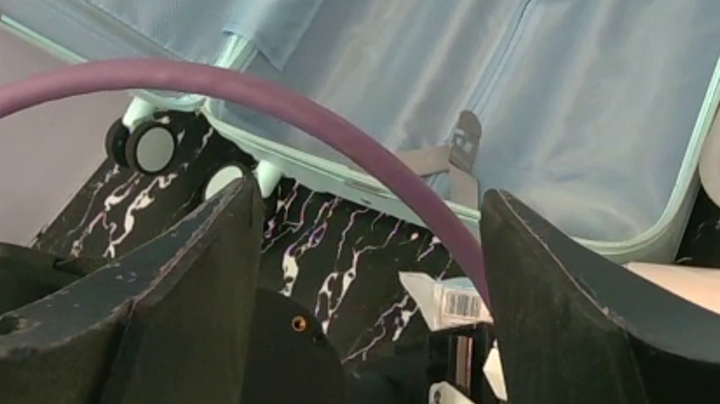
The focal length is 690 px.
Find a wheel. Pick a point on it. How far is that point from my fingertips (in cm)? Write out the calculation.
Where the fingertips would meet: at (363, 204), depth ≈ 14.9 cm
Wheel: at (152, 147), depth ≈ 67.9 cm
Forward = object depth − fingertip depth = 67.9 − 14.9 = 53.0 cm
Right of the fingertips ≈ -21.6 cm
Down from the fingertips ≈ 1.2 cm
Total distance = √(forward² + right² + down²) = √(53.0² + (-21.6)² + 1.2²) = 57.2 cm
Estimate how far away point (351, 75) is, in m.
0.707
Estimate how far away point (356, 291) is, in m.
0.591
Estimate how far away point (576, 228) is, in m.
0.523
